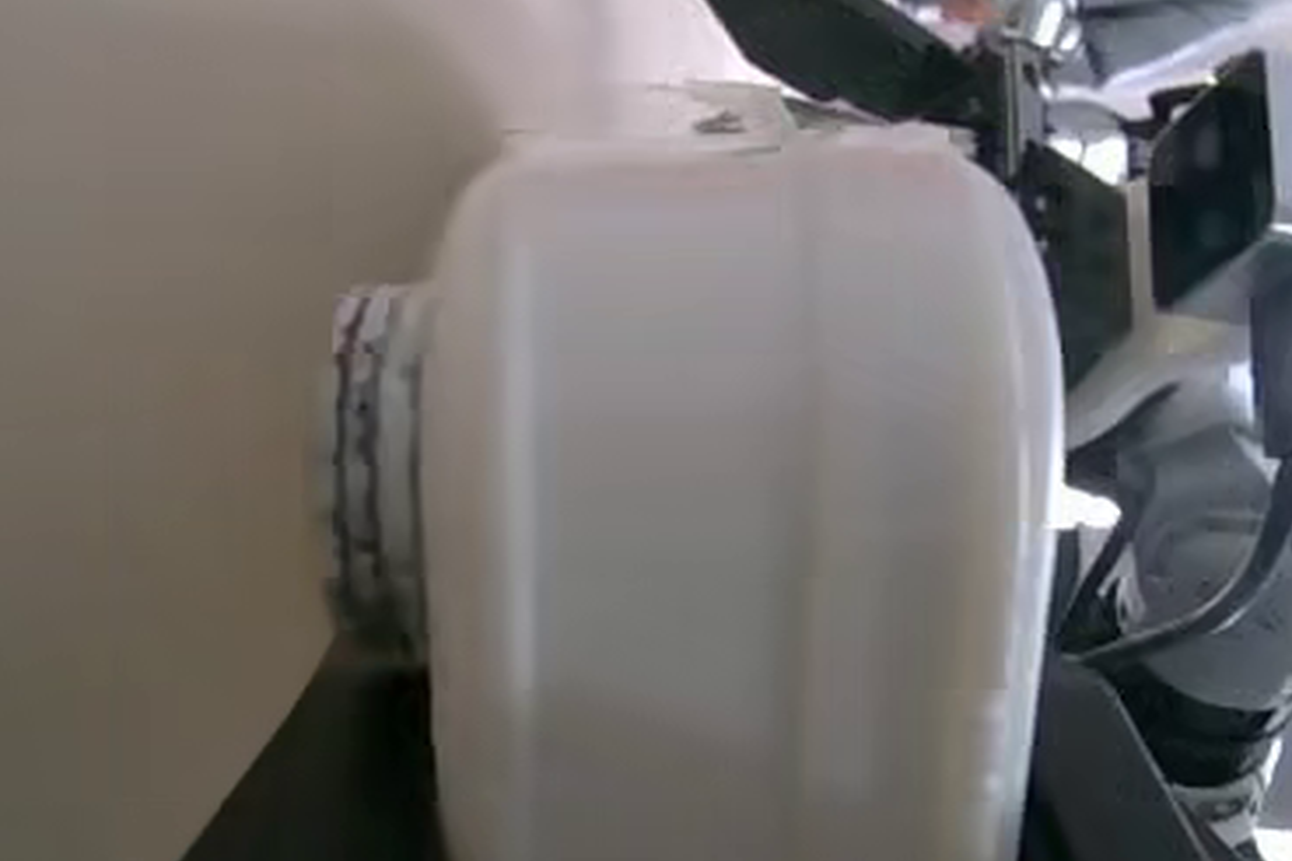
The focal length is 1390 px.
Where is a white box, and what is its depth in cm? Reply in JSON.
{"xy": [733, 733], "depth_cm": 6.1}
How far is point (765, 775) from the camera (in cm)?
6.2
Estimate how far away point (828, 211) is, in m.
0.062
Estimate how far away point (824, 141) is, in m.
0.065
